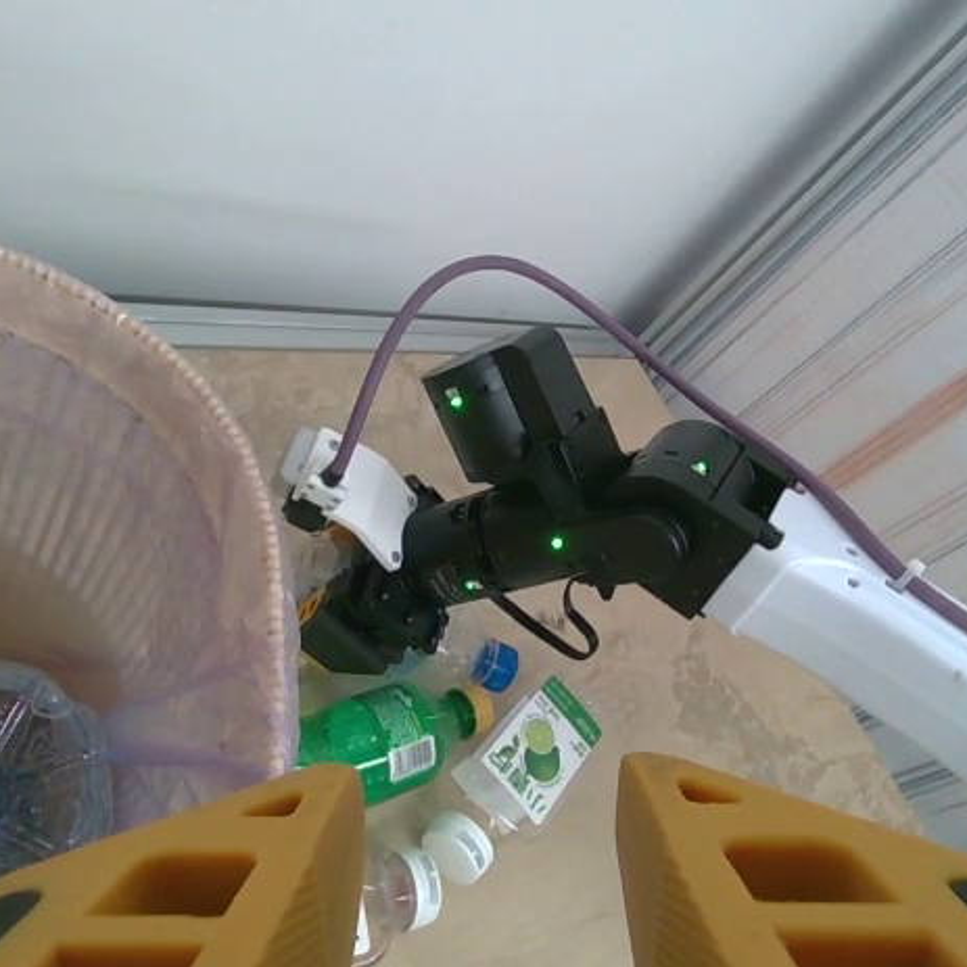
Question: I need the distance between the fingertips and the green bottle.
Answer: 14.5 in

